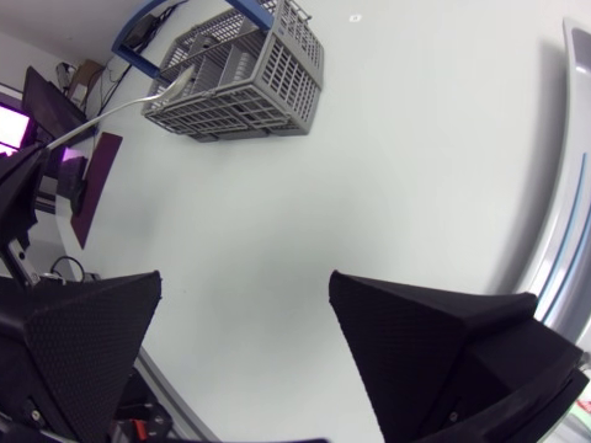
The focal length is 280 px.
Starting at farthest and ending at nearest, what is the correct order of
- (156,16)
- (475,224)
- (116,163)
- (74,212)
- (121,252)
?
(156,16) → (74,212) → (116,163) → (121,252) → (475,224)

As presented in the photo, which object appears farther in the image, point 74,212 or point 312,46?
point 74,212

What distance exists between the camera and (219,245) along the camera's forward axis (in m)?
0.360

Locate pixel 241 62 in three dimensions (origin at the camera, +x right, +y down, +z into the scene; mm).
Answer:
(-55, -182, 278)

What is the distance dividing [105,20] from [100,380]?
1646 mm

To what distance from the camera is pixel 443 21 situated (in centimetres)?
25.1

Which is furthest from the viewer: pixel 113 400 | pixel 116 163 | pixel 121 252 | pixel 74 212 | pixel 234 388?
pixel 74 212

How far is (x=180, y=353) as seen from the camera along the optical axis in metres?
0.352

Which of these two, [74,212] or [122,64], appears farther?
[122,64]

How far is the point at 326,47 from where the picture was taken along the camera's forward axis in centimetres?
33.9

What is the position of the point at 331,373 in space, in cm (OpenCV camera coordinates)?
(4.1, 15.1, 25.0)

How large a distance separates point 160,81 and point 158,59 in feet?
1.471

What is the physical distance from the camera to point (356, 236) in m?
0.272

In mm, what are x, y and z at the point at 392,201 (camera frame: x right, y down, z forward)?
(94, -19, 261)

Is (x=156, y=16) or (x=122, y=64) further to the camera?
(x=122, y=64)

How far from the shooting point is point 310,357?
265mm

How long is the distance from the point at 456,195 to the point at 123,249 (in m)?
0.573

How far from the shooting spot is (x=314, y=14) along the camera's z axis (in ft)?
1.195

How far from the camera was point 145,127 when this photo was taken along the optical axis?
0.564 metres

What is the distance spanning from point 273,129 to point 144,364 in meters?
0.408

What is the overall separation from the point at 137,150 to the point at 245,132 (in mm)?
367

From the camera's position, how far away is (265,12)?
219 mm

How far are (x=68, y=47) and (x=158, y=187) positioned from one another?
6.538ft
